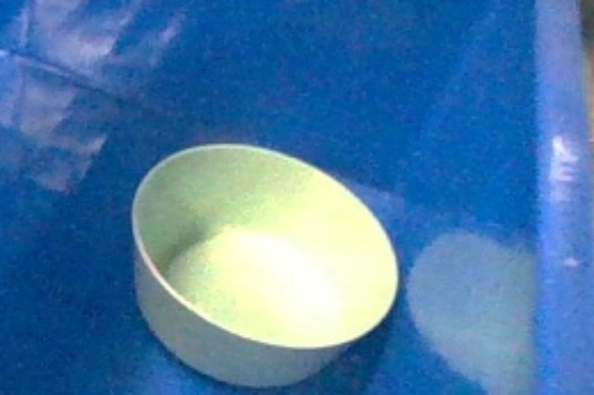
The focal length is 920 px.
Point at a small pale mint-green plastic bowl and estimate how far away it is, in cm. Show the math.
Position in the image: (263, 265)
Opposite edges: (135, 265), (396, 265)
Apparent span = 396 − 135 = 261 px
Real span ≈ 11.8 cm
Distance = focal length × real span / apparent span = 920 × 11.8 / 261 = 41.6 cm
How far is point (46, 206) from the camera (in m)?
0.45
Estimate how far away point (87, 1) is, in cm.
50.0
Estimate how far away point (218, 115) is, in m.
0.52
